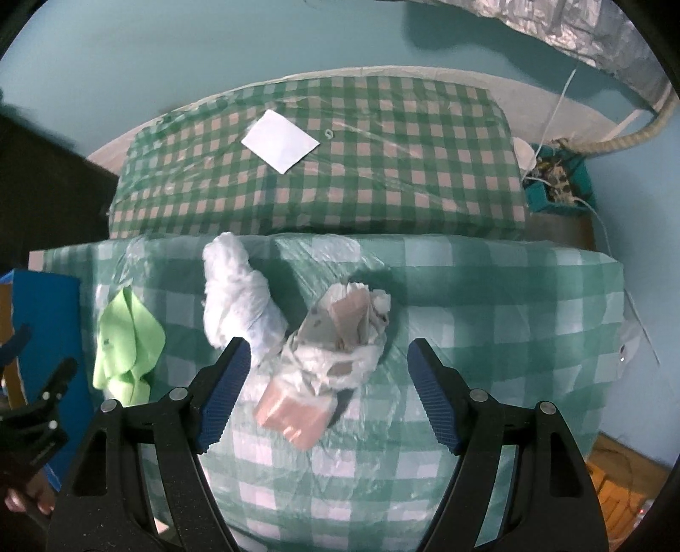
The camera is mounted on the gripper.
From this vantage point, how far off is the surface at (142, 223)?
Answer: 63.1 cm.
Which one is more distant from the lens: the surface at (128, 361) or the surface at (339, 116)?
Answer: The surface at (339, 116).
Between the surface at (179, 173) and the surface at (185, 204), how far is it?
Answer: 10.8 cm.
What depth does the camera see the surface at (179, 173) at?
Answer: 61.9 cm.
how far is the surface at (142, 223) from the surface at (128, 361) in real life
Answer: 61.6 cm.
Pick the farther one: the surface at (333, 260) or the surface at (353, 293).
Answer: The surface at (333, 260).
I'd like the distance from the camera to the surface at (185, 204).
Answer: 61.3 cm.
